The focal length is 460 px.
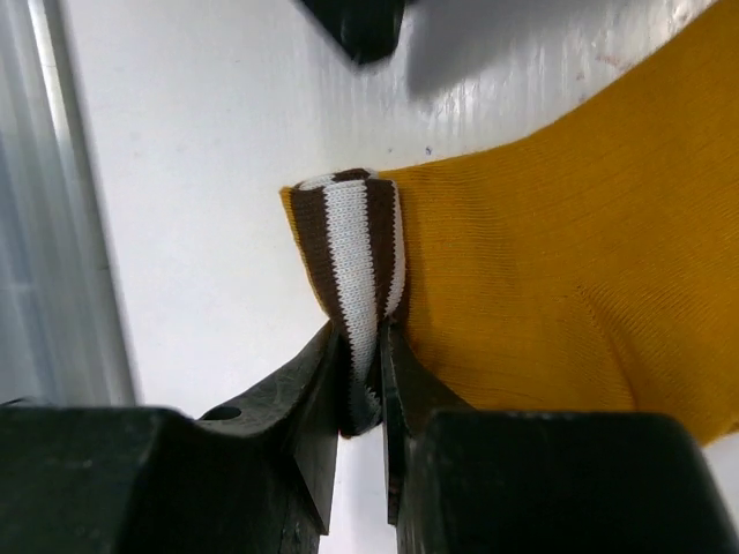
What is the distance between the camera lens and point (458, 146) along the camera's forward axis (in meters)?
0.138

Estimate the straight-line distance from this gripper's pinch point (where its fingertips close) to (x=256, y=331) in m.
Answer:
0.062

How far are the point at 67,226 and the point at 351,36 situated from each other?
0.196 m

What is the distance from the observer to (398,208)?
0.133m

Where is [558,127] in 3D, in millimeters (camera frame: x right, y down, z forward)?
(49, -40, 123)

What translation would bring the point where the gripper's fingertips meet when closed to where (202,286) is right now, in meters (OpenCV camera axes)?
(-0.072, -0.013, 0.050)

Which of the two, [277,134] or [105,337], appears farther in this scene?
[105,337]

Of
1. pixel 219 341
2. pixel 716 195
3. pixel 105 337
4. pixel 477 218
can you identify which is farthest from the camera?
pixel 105 337

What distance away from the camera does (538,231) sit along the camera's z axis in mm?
128

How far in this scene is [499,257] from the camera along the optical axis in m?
0.134

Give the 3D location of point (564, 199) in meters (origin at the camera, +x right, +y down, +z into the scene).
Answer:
(0.051, -0.021, 0.124)

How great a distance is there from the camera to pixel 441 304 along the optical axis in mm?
144

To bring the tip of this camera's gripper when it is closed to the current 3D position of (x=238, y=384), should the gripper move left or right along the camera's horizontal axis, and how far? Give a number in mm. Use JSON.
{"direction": "left", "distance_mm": 57}

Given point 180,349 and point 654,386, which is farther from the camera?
point 180,349

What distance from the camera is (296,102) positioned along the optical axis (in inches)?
6.30

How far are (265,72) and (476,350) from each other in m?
0.122

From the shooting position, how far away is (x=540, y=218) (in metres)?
0.127

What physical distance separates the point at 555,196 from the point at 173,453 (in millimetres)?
116

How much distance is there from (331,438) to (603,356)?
0.077 metres

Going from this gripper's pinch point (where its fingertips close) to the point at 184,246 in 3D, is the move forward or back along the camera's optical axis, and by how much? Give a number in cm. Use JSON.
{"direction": "forward", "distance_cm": 5.0}

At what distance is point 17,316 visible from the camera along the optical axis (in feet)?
0.870

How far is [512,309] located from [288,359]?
96mm

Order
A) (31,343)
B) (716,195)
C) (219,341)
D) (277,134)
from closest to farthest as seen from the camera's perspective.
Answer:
(716,195)
(277,134)
(219,341)
(31,343)

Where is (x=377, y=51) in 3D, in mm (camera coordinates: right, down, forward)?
(-1, -57, 114)

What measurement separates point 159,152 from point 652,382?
201mm

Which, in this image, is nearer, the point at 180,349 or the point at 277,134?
the point at 277,134

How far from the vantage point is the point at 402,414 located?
7.5 cm
